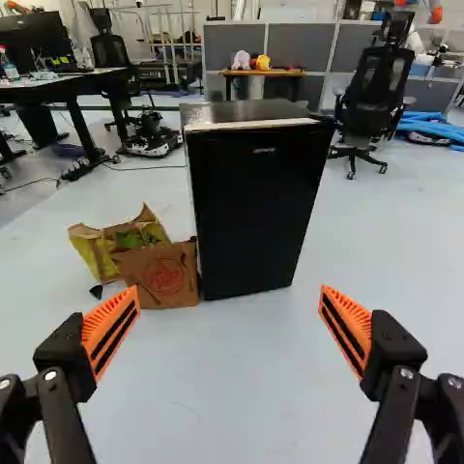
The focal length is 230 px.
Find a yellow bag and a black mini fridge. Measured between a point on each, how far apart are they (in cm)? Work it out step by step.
Yellow bag: at (101, 255), depth: about 118.6 cm
Black mini fridge: at (251, 214), depth: about 84.1 cm
Gap in the image plane: about 76.0 cm
Depth gap = 118.6 - 84.1 = 34.5 cm
Distance = sqrt(gap in the image plane^2 + depth gap^2) = sqrt(76.0^2 + 34.5^2) = 83.5 cm
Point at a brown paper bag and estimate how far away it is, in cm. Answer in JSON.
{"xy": [160, 276], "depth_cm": 104.1}
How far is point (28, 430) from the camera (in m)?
0.105
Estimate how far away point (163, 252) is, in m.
1.005
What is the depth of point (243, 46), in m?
2.750
